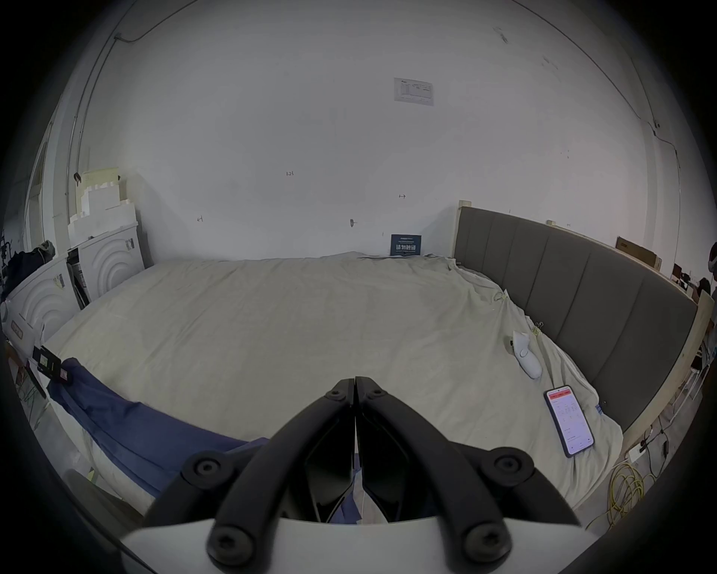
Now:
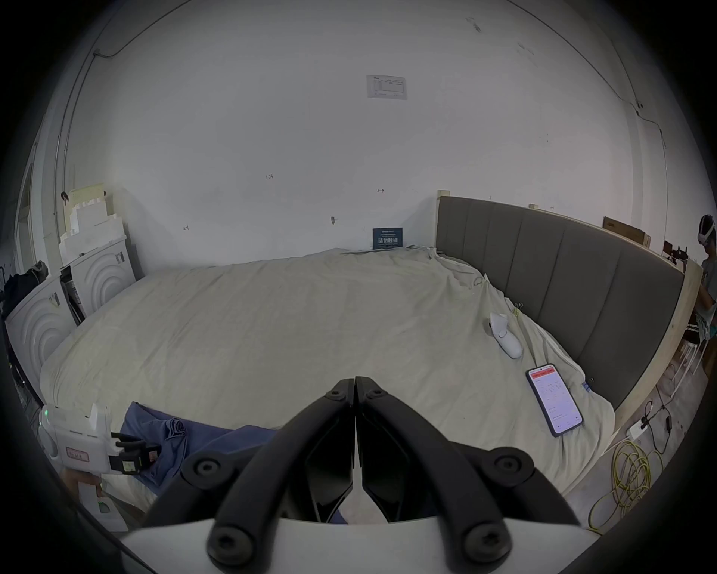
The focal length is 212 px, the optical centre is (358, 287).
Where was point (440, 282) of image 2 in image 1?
[461, 295]
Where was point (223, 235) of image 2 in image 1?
[237, 230]
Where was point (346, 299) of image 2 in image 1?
[366, 307]
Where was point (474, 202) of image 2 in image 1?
[497, 216]
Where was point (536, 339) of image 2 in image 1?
[555, 360]
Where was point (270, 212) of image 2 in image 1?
[288, 209]
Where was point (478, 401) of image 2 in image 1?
[499, 420]
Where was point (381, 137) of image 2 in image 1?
[406, 142]
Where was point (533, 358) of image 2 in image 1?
[551, 379]
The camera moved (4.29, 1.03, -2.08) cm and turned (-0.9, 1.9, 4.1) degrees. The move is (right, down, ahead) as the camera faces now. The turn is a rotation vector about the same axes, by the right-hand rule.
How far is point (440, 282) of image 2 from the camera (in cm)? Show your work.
Same point in image 1: (461, 295)
Lens distortion: too large to triangulate
Estimated depth ≈ 70.3 cm
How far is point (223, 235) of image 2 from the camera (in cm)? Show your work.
Same point in image 1: (237, 230)
Lens distortion: too large to triangulate
Estimated depth ≈ 110.5 cm
